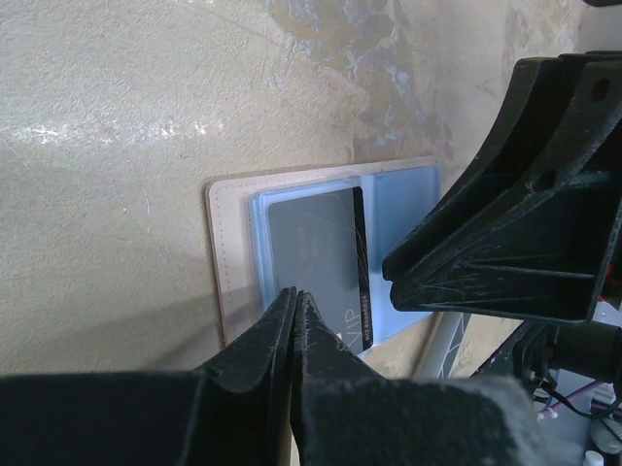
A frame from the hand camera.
point (x=201, y=232) z distance from camera = 14.1 centimeters
point (x=590, y=234) depth value = 14.6 centimeters
farther from viewpoint point (x=254, y=48) vs point (x=175, y=16) = point (x=254, y=48)
point (x=243, y=214) or point (x=535, y=437) farther away = point (x=243, y=214)
real distance point (x=254, y=48) to point (x=175, y=16) = 3.1 centimeters
point (x=288, y=355) observed depth = 8.8 centimeters
distance between point (x=201, y=232) and point (x=288, y=355) = 7.1 centimeters
